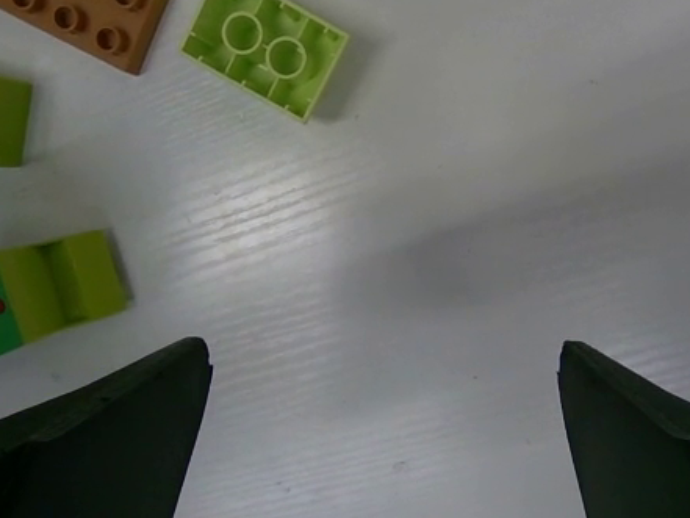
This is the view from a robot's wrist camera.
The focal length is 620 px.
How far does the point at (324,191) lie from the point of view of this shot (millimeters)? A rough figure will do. 226 millimeters
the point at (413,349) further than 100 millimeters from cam yes
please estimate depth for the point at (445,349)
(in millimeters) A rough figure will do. 227 millimeters
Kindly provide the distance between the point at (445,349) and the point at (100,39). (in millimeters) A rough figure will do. 163 millimeters
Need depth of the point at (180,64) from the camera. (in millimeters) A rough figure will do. 228 millimeters
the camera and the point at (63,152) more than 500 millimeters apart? no
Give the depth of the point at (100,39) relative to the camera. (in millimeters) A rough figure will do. 220 millimeters
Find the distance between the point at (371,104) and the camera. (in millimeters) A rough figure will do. 219 millimeters
